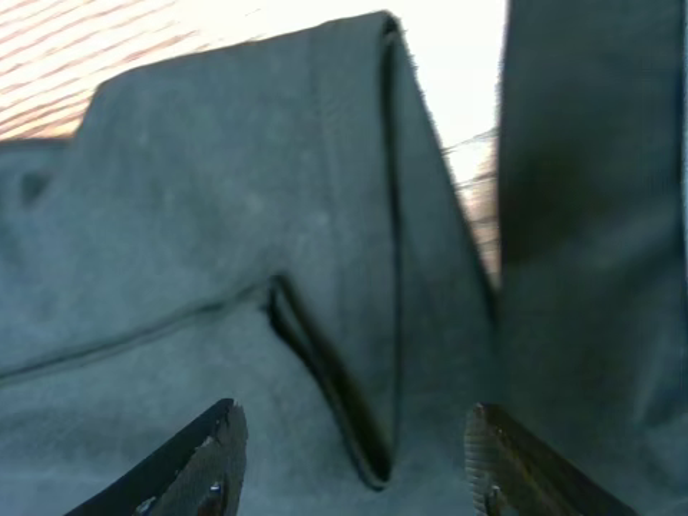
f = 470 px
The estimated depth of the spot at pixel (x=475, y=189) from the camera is thirteen centimetres.
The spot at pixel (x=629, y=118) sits eleven centimetres from the camera.
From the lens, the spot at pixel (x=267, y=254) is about fifteen centimetres away.
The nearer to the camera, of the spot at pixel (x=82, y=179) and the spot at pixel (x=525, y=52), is the spot at pixel (x=525, y=52).
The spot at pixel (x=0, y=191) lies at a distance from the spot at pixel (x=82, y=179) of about four centimetres.
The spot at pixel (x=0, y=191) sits seventeen centimetres from the camera.
